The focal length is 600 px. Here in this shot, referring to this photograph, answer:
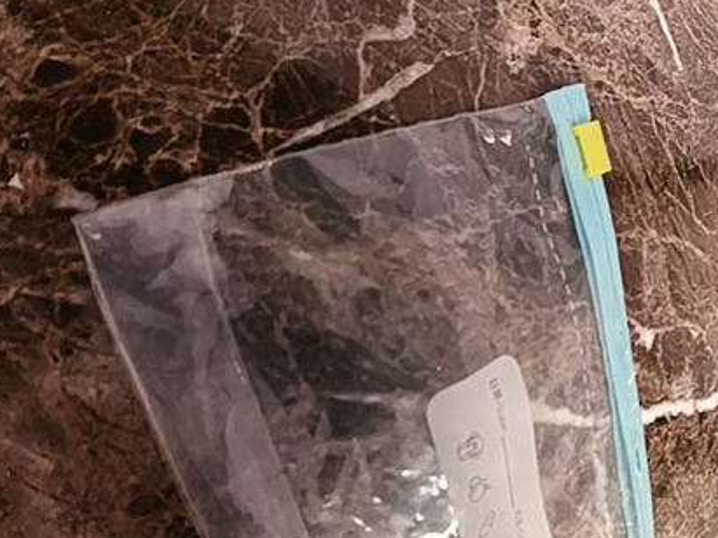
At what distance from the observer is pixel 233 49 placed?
10.8cm

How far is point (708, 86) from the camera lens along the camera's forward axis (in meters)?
0.20

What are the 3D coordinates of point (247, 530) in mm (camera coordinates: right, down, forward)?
(-21, 49, 105)

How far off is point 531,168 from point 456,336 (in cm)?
4.8

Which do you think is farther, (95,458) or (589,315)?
(589,315)

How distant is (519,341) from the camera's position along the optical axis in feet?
0.46

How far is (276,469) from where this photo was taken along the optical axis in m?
0.11

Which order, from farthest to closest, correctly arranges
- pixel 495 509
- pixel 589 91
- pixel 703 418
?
pixel 703 418 → pixel 589 91 → pixel 495 509

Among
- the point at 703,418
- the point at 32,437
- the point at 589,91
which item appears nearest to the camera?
the point at 32,437

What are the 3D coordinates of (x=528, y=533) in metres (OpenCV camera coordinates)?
(0.044, 0.069, 0.142)

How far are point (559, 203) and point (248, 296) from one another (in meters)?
0.09

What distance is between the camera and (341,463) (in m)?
0.12

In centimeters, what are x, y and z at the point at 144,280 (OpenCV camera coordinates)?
(-3.7, 0.2, 9.9)

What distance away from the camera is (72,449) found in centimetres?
9.1

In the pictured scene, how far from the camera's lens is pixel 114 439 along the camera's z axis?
0.10 metres

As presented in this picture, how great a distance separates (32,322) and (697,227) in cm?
20.3

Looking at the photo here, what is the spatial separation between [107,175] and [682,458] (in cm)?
19.7

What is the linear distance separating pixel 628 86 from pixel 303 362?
13.5 centimetres

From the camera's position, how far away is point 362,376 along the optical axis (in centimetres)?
11.9

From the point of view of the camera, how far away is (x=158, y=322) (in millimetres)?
99

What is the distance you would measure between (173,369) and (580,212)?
0.11 meters

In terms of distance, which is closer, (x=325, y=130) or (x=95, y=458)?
(x=95, y=458)

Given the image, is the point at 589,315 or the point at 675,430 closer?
the point at 589,315
